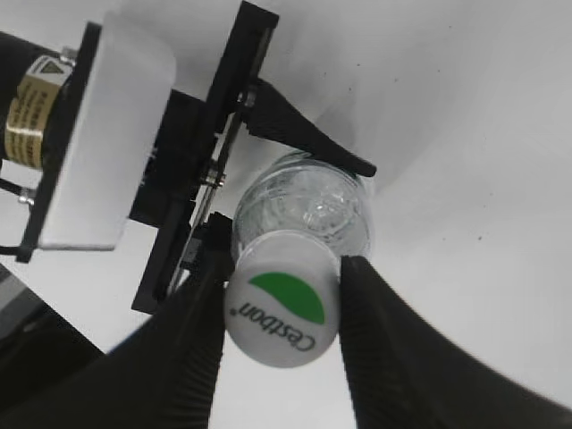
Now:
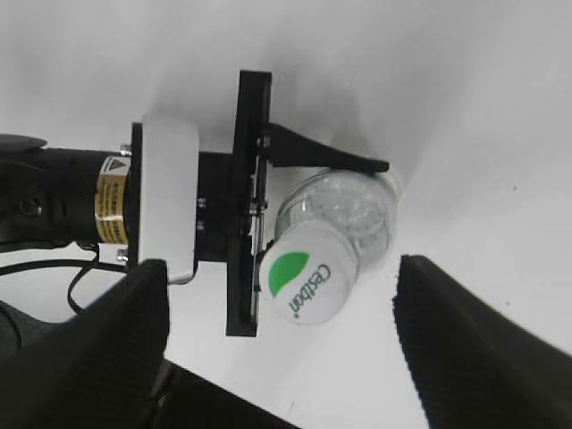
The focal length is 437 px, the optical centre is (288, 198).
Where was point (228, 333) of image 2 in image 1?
[134, 307]
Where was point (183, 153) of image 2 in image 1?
[150, 85]
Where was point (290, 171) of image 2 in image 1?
[262, 141]
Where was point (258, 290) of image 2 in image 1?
[186, 267]
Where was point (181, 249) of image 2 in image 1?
[112, 210]
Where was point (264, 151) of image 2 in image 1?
[242, 110]
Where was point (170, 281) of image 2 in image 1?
[85, 247]
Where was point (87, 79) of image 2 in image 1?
out of view
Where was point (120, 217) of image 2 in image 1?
[39, 135]
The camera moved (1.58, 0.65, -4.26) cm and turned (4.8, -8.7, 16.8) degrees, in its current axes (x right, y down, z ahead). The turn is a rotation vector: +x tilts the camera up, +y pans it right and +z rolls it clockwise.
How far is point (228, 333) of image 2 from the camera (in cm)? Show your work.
Match in image 1: (134, 307)
Lens distortion: small
Without the rotation = (134, 307) rotated by (-4.8, 8.7, -16.8) degrees = (244, 372)
Parallax in y = 372 − 333 = 39 px
Pixels from centre = 372 − 198 = 174 px
Depth = (focal length × move down − pixels from centre × move ahead) ÷ parallax = (437 × 0.65 − 174 × (-4.26)) ÷ 39 = (284.05 − (-741.24)) ÷ 39 = 1025.29 ÷ 39 = 26.3 cm
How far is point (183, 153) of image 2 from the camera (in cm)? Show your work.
Match in image 1: (150, 85)
Lens distortion: small
Without the rotation = (150, 85) rotated by (-4.8, 8.7, -16.8) degrees = (201, 159)
Parallax in x = 201 − 183 = 18 px
Pixels from centre = 201 − 288 = -87 px
Depth = (focal length × move right − pixels from centre × move ahead) ÷ parallax = (437 × 1.58 − (-87) × (-4.26)) ÷ 18 = (690.46 − 370.62) ÷ 18 = 319.84 ÷ 18 = 17.8 cm
